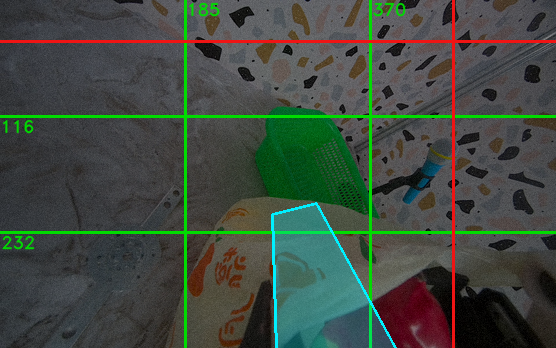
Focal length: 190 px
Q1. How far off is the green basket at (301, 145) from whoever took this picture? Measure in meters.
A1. 0.531

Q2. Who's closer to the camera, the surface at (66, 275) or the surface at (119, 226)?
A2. surface at (66, 275)

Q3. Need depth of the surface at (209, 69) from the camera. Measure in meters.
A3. 0.416

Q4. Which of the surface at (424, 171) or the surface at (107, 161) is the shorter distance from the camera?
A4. surface at (107, 161)

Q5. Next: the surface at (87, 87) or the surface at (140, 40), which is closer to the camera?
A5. surface at (87, 87)

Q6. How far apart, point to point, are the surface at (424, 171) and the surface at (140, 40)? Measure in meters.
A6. 0.640

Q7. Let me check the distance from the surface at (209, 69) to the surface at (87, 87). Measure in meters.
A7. 0.221

